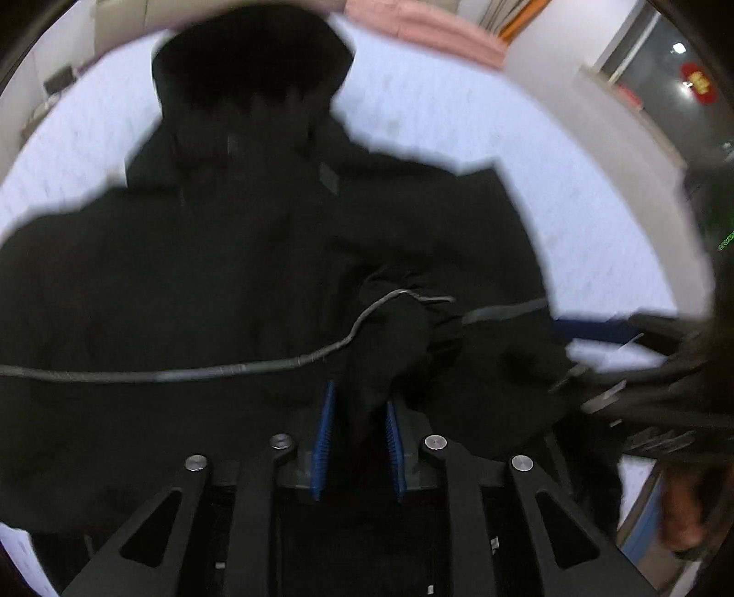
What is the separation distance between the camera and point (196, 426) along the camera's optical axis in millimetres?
123

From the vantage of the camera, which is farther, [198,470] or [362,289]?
[362,289]

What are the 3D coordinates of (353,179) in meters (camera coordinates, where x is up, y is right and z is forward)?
(0.113, -0.009, 0.224)

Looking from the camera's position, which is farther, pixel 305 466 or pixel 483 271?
pixel 483 271

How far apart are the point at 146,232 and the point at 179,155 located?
84 millimetres

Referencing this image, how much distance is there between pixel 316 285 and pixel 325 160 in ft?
0.427

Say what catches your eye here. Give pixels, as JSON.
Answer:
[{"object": "dark window", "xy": [664, 55]}]

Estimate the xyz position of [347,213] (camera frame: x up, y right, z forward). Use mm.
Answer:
(74, -13, 206)

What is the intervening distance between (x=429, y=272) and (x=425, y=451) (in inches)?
5.92

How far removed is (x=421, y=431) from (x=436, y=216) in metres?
0.182

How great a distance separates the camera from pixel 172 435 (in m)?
0.117

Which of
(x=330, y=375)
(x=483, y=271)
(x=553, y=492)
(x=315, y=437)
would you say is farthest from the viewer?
(x=483, y=271)

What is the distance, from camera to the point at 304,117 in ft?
0.788

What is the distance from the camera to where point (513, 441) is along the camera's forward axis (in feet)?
0.514

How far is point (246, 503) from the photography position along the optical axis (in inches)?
2.09

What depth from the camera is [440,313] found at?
0.610ft

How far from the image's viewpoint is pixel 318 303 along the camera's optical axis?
17.0 centimetres

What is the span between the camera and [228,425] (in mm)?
128
